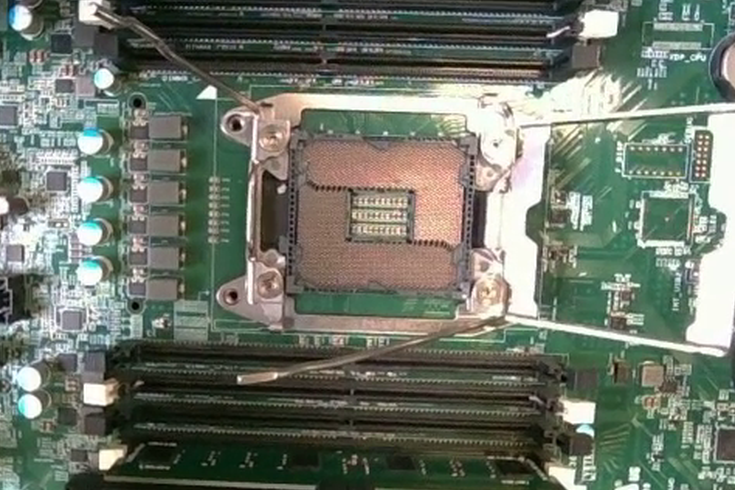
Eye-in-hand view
Prompt: Estimate the width of the chip socket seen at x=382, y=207: is it above 0.1 m? Answer yes or no.
Response: No

Prompt: Can you tell me if the green board seen at x=627, y=207 is right or left of the motherboard seen at x=503, y=144 in this shot?
Response: Right

Prompt: Taking the green board seen at x=627, y=207 as reference, does the chip socket lie to the right or left of it in the picture?
Response: Left

